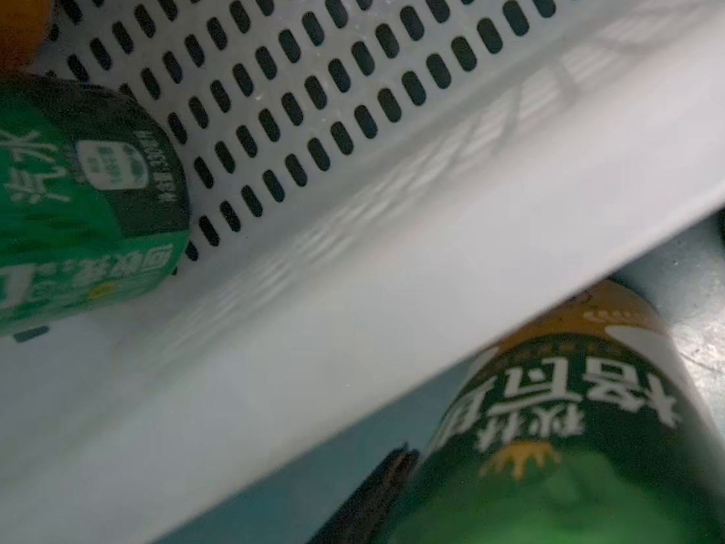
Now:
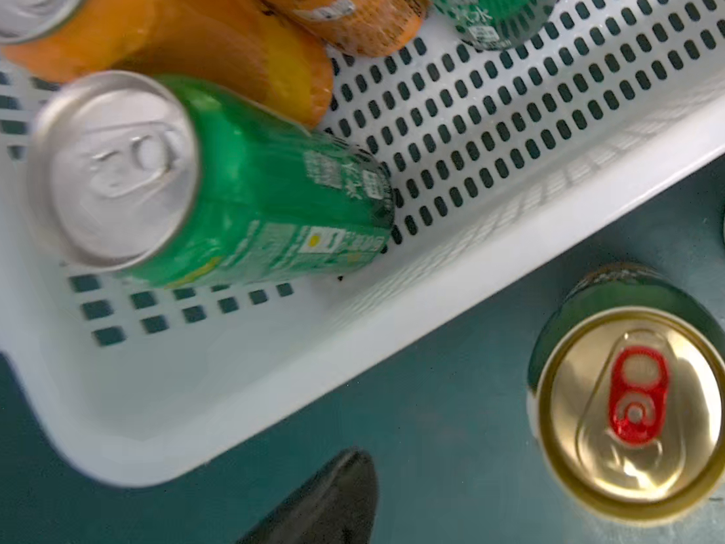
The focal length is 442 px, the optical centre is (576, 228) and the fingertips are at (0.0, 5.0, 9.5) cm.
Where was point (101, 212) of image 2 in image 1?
out of view
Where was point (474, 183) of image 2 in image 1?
[324, 148]
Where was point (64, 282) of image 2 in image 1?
out of view
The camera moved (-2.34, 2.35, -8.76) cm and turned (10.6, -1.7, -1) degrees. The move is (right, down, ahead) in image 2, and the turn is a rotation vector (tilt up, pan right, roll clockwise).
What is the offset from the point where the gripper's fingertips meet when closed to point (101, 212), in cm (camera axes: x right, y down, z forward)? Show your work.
Same point in image 1: out of view, so can't triangulate
Estimated depth ≈ 12.6 cm
Right of the camera = (x - centre x) × depth / focal length = (101 - 576) × 12.6 / 442 = -13.5 cm
Down from the camera = (y - centre y) × depth / focal length = (212 - 228) × 12.6 / 442 = -0.5 cm
From the fingertips = (right, down, depth) - fingertips = (-13.5, -0.5, 12.6) - (0.0, 5.0, 9.5) = (-13.5, -5.5, 3.1) cm
Is that point where the fingertips would close? no
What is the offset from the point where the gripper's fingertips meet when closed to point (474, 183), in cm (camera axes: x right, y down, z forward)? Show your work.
Same point in image 1: (324, 148)
Lens distortion: small
Without the rotation = (324, 148) rotated by (-10.6, 1.7, 1) degrees = (346, 227)
Parallax in x = 346 - 474 = -128 px
Pixels from centre = 346 - 576 = -230 px
Depth = (focal length × move right - pixels from centre × move ahead) / parallax = (442 × (-2.34) - (-230) × (-8.76)) / (-128) = (-1034.28 - 2014.8) / (-128) = -3049.08 / (-128) = 23.8 cm
Right of the camera ≈ -5.5 cm
Down from the camera ≈ -2.2 cm
From the fingertips = (right, down, depth) - fingertips = (-5.5, -2.2, 23.8) - (0.0, 5.0, 9.5) = (-5.5, -7.2, 14.3) cm
Is that point where the fingertips would close? no
